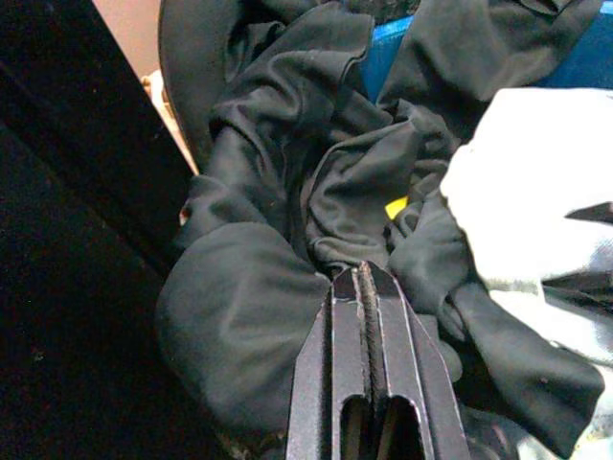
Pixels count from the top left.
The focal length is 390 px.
Depth reading at pixel (473, 34)? A rough figure will do.
roughly 25 centimetres
I'd like to know the distance between pixel (208, 381) and pixel (245, 14). A rough figure will do.
roughly 22 centimetres
So how far away from us is pixel (193, 368) in this picture? A rough figure will do.
roughly 13 centimetres
Camera-to-pixel (137, 120) range? A rough figure will do.
roughly 27 centimetres
Pixel (245, 14) or pixel (32, 48): which one is nearer the camera?
pixel (32, 48)
Pixel (473, 34) and pixel (259, 291): distance? A rough figure will do.
roughly 22 centimetres
If I'm looking through this camera, how far away is pixel (208, 381)? A rough figure will do.
roughly 13 centimetres
